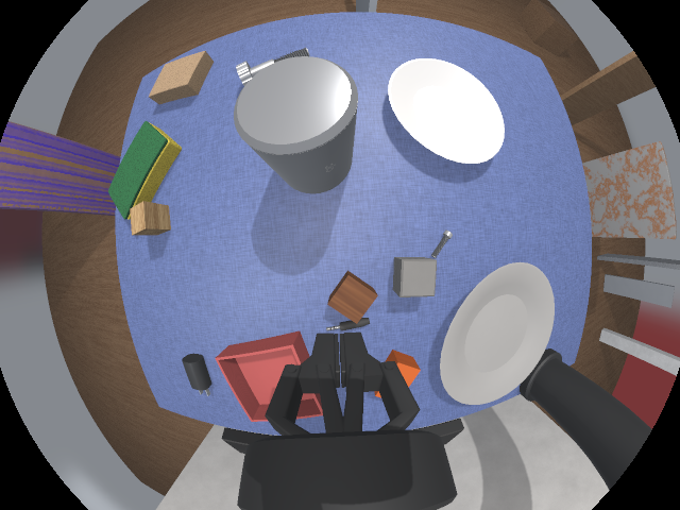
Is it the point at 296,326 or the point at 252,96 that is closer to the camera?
the point at 252,96

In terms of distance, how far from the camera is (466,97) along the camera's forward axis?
0.631ft

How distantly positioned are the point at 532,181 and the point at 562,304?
194mm

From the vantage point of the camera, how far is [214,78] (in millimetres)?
202

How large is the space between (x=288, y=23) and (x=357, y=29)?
104 millimetres

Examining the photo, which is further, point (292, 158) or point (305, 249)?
point (305, 249)

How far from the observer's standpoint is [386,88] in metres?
0.201

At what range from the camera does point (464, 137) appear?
199 millimetres

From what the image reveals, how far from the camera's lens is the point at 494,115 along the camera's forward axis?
18.2cm

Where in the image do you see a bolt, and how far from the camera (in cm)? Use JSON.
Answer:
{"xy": [442, 243], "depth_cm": 20.4}

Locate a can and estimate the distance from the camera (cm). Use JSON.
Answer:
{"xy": [301, 121], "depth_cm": 10.0}

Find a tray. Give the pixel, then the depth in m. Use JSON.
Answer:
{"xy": [265, 373], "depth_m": 0.221}

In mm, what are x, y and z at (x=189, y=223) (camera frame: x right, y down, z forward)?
(-174, -36, 215)

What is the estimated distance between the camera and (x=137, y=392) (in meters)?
1.112

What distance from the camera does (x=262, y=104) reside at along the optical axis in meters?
0.099

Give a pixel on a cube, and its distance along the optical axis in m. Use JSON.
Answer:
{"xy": [414, 276], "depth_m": 0.181}

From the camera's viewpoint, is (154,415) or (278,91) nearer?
(278,91)

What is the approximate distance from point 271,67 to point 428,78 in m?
0.197

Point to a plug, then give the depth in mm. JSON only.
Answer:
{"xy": [350, 325], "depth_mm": 209}

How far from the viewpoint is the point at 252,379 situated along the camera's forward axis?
0.222 m

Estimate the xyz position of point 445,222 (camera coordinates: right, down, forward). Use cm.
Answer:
(10.9, -3.3, 21.0)

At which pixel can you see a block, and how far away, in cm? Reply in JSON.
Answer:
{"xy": [352, 296], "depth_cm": 18.5}

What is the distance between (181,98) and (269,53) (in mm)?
139
